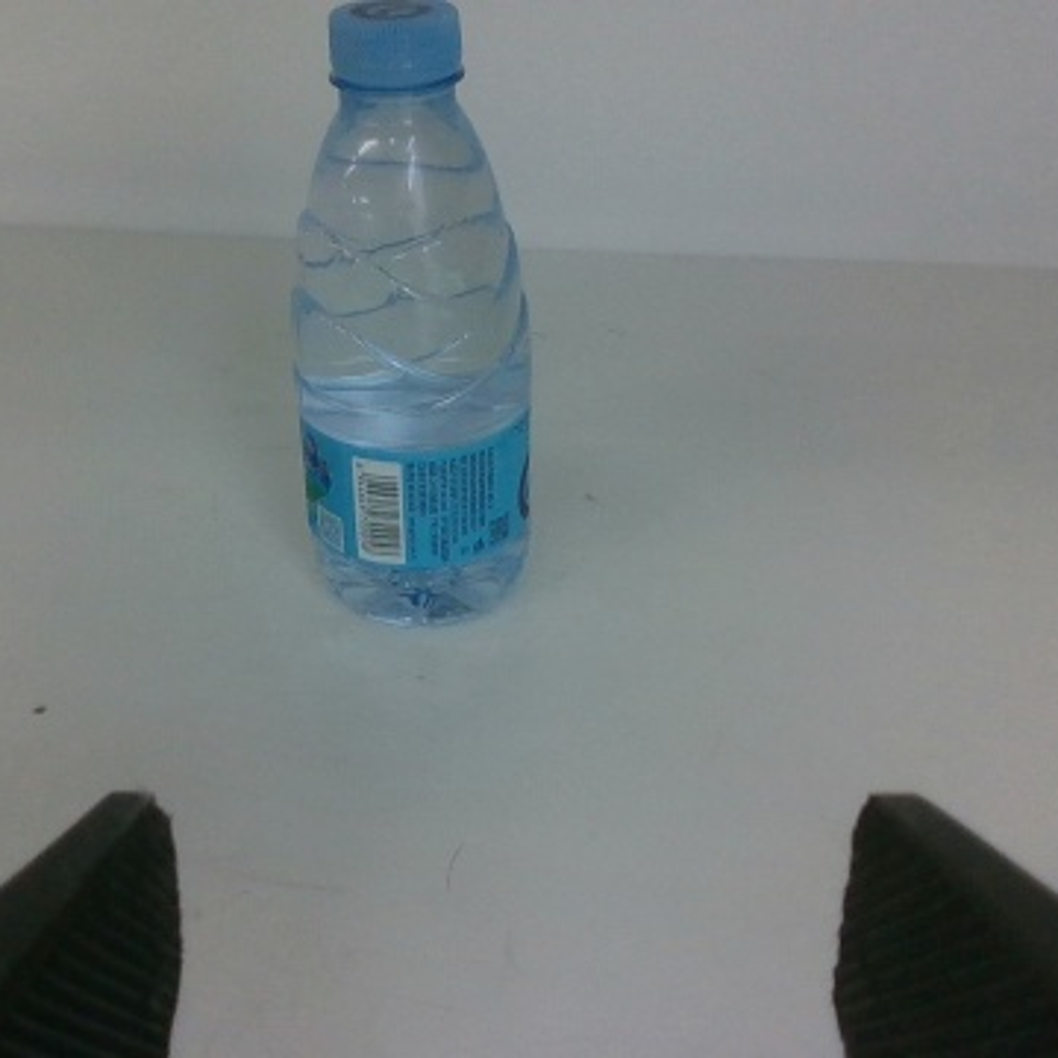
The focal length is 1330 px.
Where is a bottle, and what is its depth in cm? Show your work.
Pixel: (407, 292)
Edges: (296, 321), (525, 304)
Size in pixels = sqrt((525 - 296)**2 + (321 - 304)**2) = 230 px
True size ~ 6.1 cm
Depth = focal length * true size / size in pixels = 1330 * 6.1 / 230 = 35.3 cm
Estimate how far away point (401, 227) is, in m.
0.326
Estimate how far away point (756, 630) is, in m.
0.395
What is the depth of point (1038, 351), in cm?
54.9
